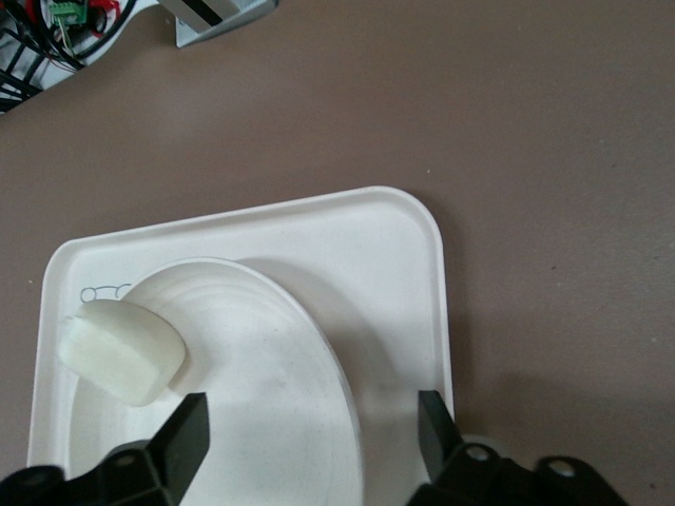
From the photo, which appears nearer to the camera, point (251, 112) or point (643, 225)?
point (643, 225)

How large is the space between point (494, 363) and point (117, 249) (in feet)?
0.836

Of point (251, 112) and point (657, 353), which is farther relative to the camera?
point (251, 112)

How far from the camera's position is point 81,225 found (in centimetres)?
31.8

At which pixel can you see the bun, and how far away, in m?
(121, 354), 0.207 m

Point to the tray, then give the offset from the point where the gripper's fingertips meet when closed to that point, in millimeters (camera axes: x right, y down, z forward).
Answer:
[390, 264], offset (35, -55, 35)

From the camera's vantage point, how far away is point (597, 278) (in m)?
0.166

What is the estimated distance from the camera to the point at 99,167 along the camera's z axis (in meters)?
0.317

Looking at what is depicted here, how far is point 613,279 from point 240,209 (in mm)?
195

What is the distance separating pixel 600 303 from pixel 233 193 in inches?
7.99

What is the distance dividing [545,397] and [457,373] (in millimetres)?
37

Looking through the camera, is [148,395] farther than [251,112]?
No

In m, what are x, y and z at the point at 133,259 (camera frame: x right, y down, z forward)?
(-0.142, 0.004, 0.279)

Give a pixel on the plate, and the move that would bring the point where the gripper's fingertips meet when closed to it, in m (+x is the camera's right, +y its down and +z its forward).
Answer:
[264,370], offset (-0.029, 0.001, 0.050)

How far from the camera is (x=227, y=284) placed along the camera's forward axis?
22.1cm

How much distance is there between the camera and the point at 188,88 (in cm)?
28.4

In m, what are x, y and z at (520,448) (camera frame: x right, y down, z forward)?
(0.076, 0.082, 0.170)

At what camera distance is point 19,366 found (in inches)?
12.98

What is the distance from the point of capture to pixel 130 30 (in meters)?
0.321

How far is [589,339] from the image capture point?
0.538ft
